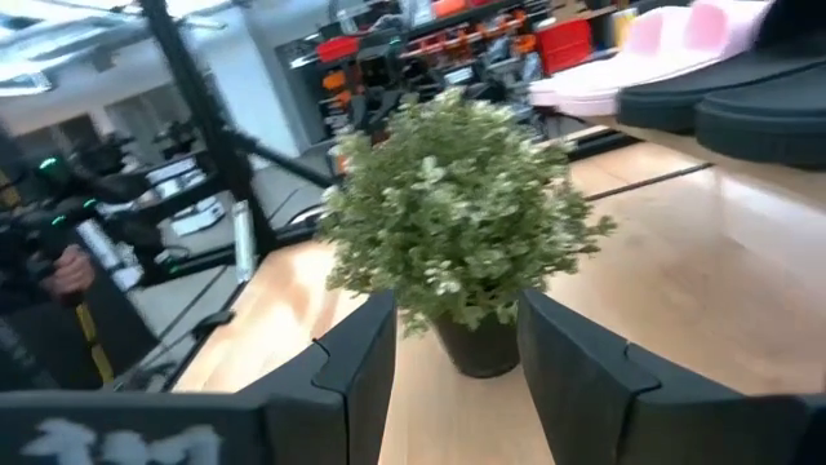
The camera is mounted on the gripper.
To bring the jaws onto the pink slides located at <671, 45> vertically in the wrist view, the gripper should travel 9 cm up.
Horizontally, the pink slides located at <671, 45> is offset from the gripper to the right.
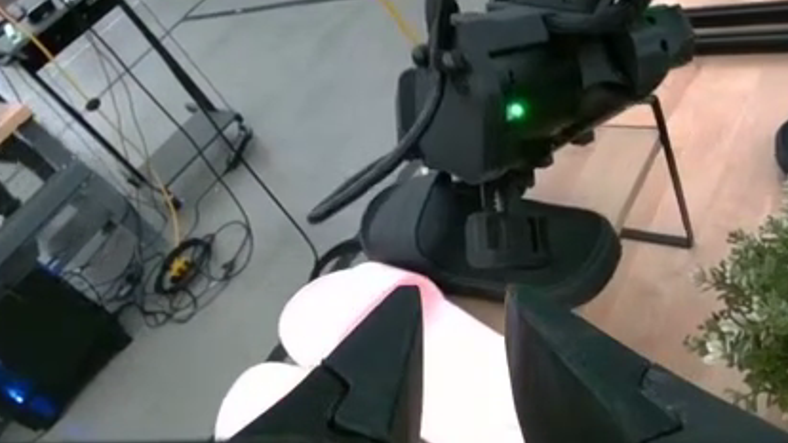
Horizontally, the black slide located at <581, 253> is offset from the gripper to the right.
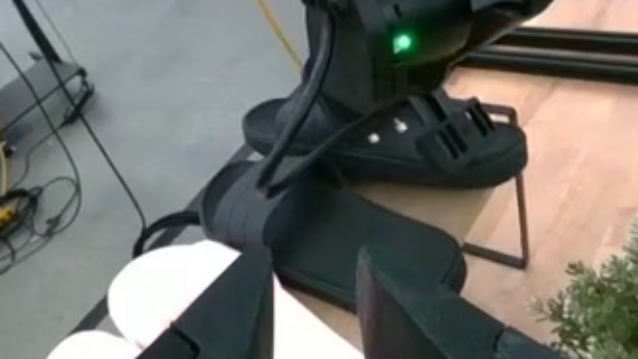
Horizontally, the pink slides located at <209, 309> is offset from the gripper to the left.
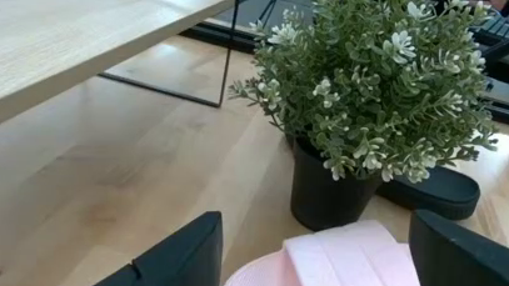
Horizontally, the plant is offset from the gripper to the right.
